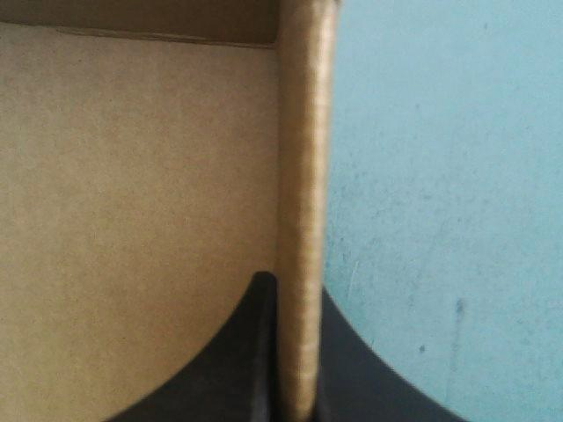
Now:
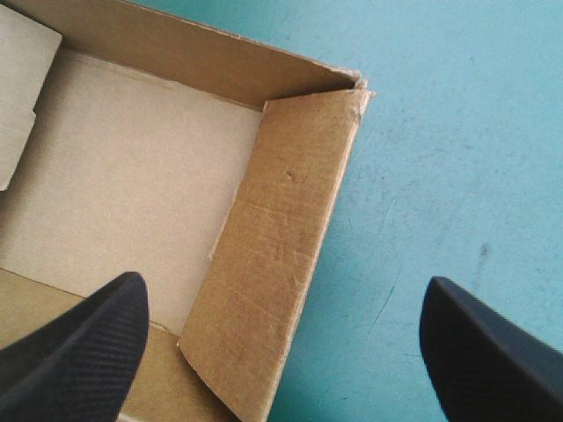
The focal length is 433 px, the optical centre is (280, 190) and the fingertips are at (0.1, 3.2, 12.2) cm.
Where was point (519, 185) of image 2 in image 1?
[485, 231]
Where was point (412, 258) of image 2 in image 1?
[384, 325]
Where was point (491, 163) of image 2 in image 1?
[452, 212]
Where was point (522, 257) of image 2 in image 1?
[501, 309]
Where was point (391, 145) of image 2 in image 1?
[347, 203]
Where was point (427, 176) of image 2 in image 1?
[389, 232]
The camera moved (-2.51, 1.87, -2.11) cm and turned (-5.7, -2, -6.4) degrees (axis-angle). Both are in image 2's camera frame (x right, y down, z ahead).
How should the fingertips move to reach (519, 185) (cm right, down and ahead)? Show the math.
In image 1: (485, 231)
Lens distortion: small
With the camera's turn undone = (485, 231) rotated by (5.7, 2, 6.4) degrees = (499, 212)
Disparity in y = 212 - 185 = 27 px
Pixels from centre = 212 - 190 = 22 px
Depth = (focal length * move down - pixels from centre * move ahead) / disparity = (433 * 1.87 - 22 * (-2.11)) / 27 = (809.71 - (-46.42)) / 27 = 856.13 / 27 = 31.7 cm
Right of the camera ~ 17.3 cm
Down from the camera ~ -0.4 cm
Offset = (right, down, depth) - fingertips = (17.3, -0.4, 31.7) - (0.1, 3.2, 12.2) = (17.2, -3.6, 19.5) cm
Between the fingers? no
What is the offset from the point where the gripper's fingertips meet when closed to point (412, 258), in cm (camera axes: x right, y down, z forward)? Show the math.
In image 1: (384, 325)
Lens distortion: small
With the camera's turn undone = (384, 325) rotated by (5.7, 2, 6.4) degrees = (384, 291)
Disparity in y = 291 - 258 = 33 px
Pixels from centre = 291 - 190 = 101 px
Depth = (focal length * move down - pixels from centre * move ahead) / disparity = (433 * 1.87 - 101 * (-2.11)) / 33 = (809.71 - (-213.11)) / 33 = 1022.82 / 33 = 31.0 cm
Right of the camera = (x - centre x) * depth / focal length = (412 - 280) * 31.0 / 433 = 9.5 cm
Down from the camera = (y - centre y) * depth / focal length = (258 - 190) * 31.0 / 433 = 4.9 cm
Offset = (right, down, depth) - fingertips = (9.5, 4.9, 31.0) - (0.1, 3.2, 12.2) = (9.4, 1.7, 18.8) cm
Between the fingers? no
